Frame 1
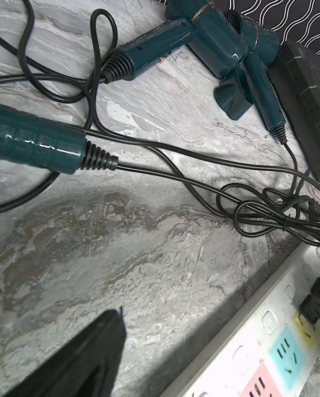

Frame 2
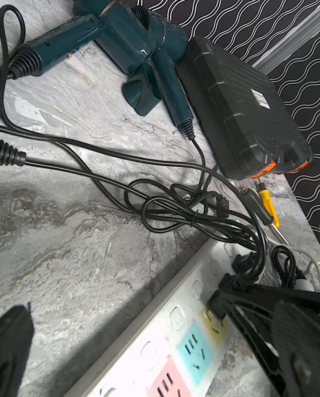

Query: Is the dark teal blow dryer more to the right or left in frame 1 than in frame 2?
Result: right
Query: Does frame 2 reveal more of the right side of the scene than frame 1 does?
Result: yes
